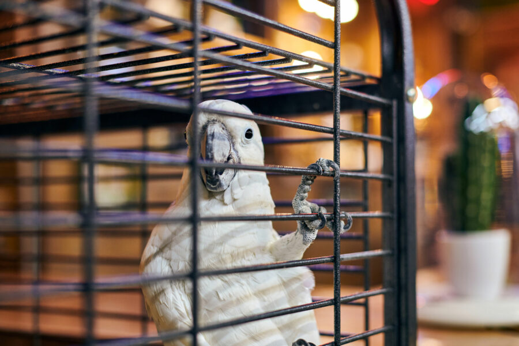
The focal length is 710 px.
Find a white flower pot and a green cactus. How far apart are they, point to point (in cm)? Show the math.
White flower pot: at (476, 262), depth ≈ 109.1 cm
Green cactus: at (472, 179), depth ≈ 113.0 cm
Difference across the image ≈ 12.8 cm
Depth difference = 113.0 - 109.1 = 3.9 cm
Distance = √(difference across the image² + depth difference²) = √(12.8² + 3.9²) = 13.4 cm
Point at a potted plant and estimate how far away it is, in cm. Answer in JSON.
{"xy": [473, 216], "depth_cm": 111.7}
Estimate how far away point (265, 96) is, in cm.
76.3
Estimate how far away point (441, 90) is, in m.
1.28
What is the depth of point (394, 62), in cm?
70.1
